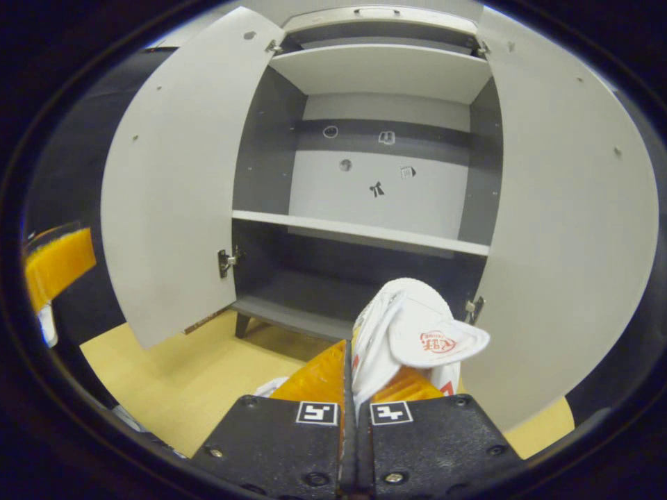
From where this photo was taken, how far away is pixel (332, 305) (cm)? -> Close to 44.9 centimeters.
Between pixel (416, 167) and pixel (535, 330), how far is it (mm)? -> About 522 millimeters, straight-line.
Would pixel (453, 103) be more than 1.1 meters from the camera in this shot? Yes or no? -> No
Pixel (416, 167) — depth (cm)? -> 52.6 centimeters, roughly.
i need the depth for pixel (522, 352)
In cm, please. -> Maybe 13.3 centimeters.
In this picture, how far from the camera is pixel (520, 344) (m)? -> Estimated at 0.142 meters.
